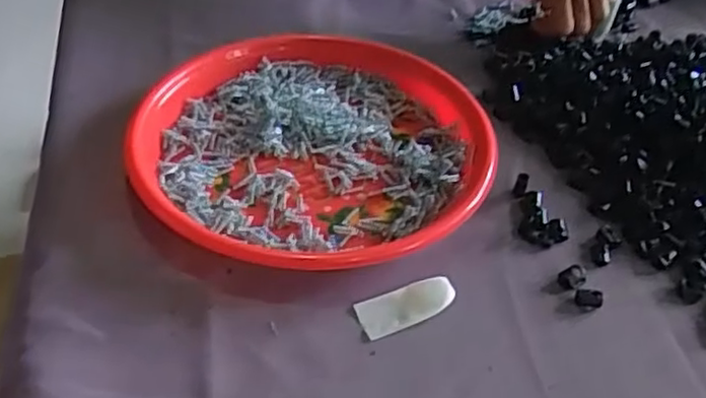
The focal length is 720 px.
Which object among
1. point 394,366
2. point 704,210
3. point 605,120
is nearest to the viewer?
point 394,366

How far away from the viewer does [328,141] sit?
49.9 centimetres

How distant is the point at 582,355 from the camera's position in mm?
391

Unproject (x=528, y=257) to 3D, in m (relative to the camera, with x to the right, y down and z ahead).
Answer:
(0.108, 0.036, 0.441)

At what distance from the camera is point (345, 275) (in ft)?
1.364

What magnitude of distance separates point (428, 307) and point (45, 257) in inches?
9.08

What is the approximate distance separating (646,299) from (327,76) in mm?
282

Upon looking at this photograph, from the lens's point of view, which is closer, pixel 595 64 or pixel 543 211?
pixel 543 211

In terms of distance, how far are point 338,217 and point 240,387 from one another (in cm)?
12.9

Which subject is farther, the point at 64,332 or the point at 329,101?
the point at 329,101

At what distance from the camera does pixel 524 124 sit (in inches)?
20.84

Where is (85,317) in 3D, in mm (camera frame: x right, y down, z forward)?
(-147, 65, 395)

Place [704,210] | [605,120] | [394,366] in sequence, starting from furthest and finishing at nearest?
[605,120] > [704,210] > [394,366]

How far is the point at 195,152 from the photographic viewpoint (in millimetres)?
490

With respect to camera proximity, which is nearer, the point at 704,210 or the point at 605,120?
the point at 704,210

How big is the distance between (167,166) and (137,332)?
0.430ft

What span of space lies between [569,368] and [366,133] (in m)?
0.211

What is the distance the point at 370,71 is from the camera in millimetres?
553

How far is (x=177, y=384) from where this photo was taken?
0.367 metres

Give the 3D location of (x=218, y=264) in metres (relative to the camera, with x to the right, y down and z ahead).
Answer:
(-0.079, 0.039, 0.424)

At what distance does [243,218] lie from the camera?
44.5 centimetres

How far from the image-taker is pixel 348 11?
67.6cm

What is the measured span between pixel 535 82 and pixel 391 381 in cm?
28.4
